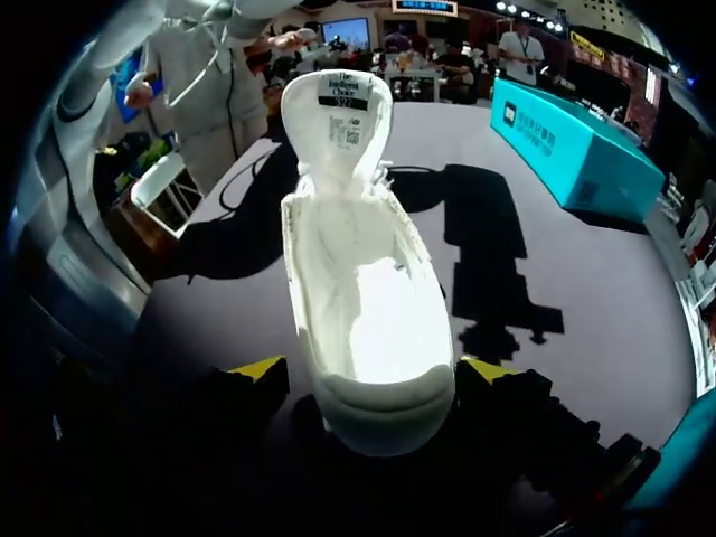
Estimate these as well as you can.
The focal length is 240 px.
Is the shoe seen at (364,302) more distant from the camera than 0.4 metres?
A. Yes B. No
B
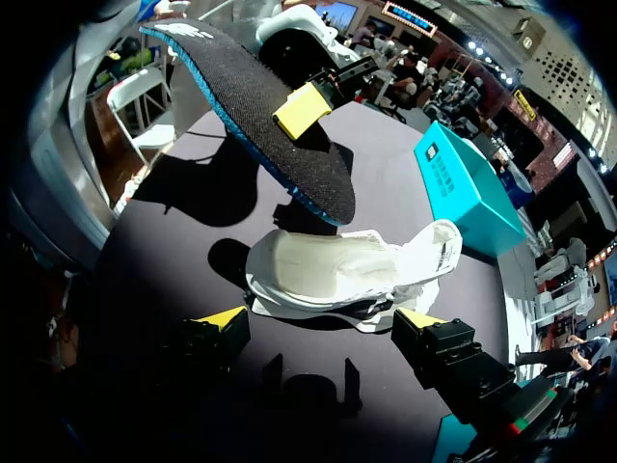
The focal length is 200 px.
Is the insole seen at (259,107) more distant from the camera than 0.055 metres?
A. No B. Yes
B
